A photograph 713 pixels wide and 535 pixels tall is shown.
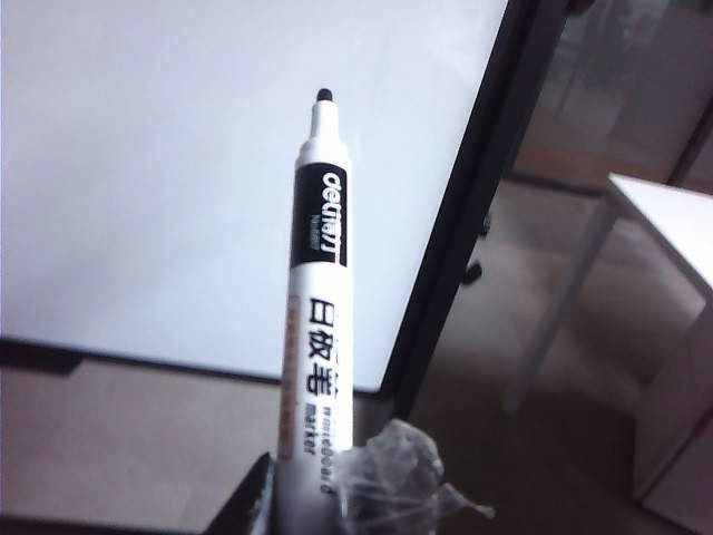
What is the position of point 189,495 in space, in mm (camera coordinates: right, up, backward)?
(-393, -521, -1157)

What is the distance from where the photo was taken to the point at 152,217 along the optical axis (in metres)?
0.443

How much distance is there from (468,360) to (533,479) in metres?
0.442

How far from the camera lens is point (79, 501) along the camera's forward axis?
109.1 centimetres

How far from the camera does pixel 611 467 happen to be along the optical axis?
4.877 ft

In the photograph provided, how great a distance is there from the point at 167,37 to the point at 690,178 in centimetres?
351.7

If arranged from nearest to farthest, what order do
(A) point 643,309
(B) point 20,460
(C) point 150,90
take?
(C) point 150,90, (B) point 20,460, (A) point 643,309

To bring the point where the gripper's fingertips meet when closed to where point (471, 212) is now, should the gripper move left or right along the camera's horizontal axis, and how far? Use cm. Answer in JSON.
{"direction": "right", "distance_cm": 10.1}

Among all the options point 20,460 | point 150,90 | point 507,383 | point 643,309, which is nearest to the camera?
point 150,90

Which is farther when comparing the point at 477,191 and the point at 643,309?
the point at 643,309

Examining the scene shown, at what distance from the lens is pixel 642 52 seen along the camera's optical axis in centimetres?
284.5

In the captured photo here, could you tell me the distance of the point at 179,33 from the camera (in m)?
0.366

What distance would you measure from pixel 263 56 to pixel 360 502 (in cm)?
35.7

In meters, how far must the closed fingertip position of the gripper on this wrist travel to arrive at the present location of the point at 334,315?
0.029

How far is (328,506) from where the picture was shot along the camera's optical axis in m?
0.078

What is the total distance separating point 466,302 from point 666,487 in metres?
0.903

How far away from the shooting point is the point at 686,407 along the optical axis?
4.334ft

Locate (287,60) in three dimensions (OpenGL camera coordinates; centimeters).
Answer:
(-5.5, 15.2, -37.6)

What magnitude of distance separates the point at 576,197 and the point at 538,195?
0.299 metres

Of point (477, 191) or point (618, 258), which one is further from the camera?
point (618, 258)

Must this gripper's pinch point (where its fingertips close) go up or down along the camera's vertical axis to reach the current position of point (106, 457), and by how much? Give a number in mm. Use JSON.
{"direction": "down", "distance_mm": 411}

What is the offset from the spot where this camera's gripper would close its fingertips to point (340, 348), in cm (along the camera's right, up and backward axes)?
(0.4, 2.0, -0.9)

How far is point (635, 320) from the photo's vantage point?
217.4 cm

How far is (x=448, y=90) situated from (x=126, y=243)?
30.8 cm

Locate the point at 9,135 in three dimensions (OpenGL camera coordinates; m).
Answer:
(-0.280, 0.104, -0.403)

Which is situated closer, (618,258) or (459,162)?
(459,162)

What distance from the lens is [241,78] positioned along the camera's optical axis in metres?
0.383
